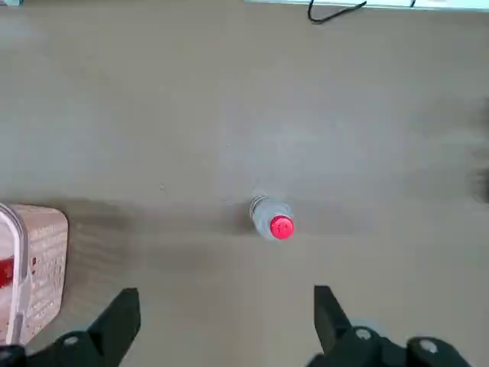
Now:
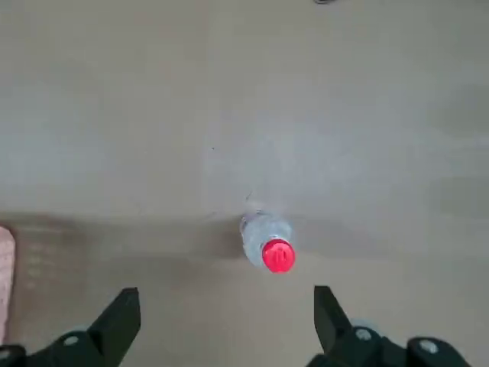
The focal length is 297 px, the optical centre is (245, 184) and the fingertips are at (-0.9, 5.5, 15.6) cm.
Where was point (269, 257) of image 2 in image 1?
[274, 228]
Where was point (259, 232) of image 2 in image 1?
[266, 211]
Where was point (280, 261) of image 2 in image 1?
[283, 231]
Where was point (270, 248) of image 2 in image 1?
[275, 221]
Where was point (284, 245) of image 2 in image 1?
[286, 219]
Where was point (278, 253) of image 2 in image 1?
[281, 225]
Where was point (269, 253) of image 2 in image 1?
[274, 225]
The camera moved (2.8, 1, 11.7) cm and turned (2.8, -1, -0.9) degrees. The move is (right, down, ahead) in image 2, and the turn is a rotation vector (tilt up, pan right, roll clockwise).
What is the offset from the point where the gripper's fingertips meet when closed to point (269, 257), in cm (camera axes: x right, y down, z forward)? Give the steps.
Same point in image 1: (274, 228)
Lens distortion: small
With the camera's turn undone = (274, 228) rotated by (-2.8, 1, 0.9) degrees = (279, 244)
Shift in y = 244 - 257 = -13 px
Pixels from centre = 244 - 184 = 60 px
Depth = (focal length * move down - pixels from centre * move ahead) / shift = (297 * 1 - 60 * 11.7) / (-13) = (297 - 702) / (-13) = -405 / (-13) = 31.2 cm
Right of the camera = (x - centre x) * depth / focal length = (269 - 245) * 31.2 / 297 = 2.5 cm
Down from the camera = (y - centre y) * depth / focal length = (257 - 184) * 31.2 / 297 = 7.7 cm
Offset = (right, down, depth) - fingertips = (2.5, 7.7, 31.2) - (-0.9, 5.5, 15.6) = (3.4, 2.2, 15.6) cm
Between the fingers? no
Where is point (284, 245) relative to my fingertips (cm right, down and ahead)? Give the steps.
Same point in image 1: (286, 219)
Lens distortion: small
With the camera's turn undone = (286, 219) rotated by (-2.8, 1, 0.9) degrees = (291, 235)
Shift in y = 235 - 245 = -10 px
Pixels from centre = 235 - 184 = 51 px
Depth = (focal length * move down - pixels from centre * move ahead) / shift = (297 * 1 - 51 * 11.7) / (-10) = (297 - 596.7) / (-10) = -299.7 / (-10) = 30.0 cm
Right of the camera = (x - centre x) * depth / focal length = (284 - 245) * 30.0 / 297 = 3.9 cm
Down from the camera = (y - centre y) * depth / focal length = (245 - 184) * 30.0 / 297 = 6.2 cm
Offset = (right, down, depth) - fingertips = (3.9, 6.2, 30.0) - (-0.9, 5.5, 15.6) = (4.8, 0.7, 14.4) cm
Between the fingers? no
